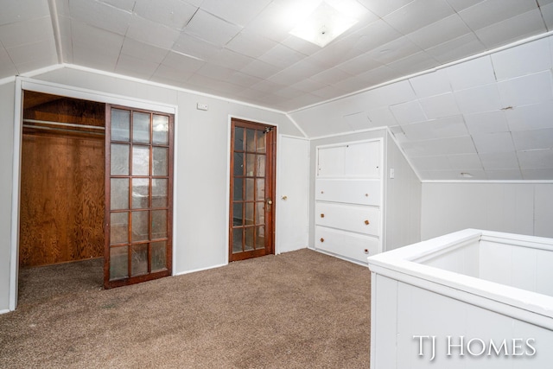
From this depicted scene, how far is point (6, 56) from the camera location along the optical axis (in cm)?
197

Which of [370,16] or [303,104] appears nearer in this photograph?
[370,16]

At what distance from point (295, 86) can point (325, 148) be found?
1.40 m

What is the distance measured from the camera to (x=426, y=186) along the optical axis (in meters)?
4.01

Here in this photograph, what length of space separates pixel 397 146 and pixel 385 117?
0.54m

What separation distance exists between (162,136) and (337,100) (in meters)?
2.29

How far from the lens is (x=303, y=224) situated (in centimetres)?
455

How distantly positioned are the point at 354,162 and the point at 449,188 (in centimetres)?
137

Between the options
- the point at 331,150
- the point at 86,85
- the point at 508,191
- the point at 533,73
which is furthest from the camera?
the point at 331,150

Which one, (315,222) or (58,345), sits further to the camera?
(315,222)

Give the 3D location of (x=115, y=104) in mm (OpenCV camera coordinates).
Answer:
(-1764, -880, 2869)

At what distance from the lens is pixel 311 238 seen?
14.9 feet

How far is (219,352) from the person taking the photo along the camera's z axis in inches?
71.4

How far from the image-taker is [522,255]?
5.42 ft

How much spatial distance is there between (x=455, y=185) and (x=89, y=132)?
5171mm

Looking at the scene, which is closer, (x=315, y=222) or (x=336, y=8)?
(x=336, y=8)

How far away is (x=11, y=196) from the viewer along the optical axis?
233 cm

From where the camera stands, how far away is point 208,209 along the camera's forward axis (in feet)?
11.5

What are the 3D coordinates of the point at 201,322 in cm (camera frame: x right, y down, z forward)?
(-62, 115, 219)

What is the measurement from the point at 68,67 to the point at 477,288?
359cm

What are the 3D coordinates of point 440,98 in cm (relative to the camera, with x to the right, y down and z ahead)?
(171, -90, 274)

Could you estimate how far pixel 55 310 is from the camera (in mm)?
2338

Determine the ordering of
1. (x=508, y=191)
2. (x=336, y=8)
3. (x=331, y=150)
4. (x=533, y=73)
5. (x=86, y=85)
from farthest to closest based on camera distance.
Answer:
(x=331, y=150) → (x=508, y=191) → (x=86, y=85) → (x=533, y=73) → (x=336, y=8)
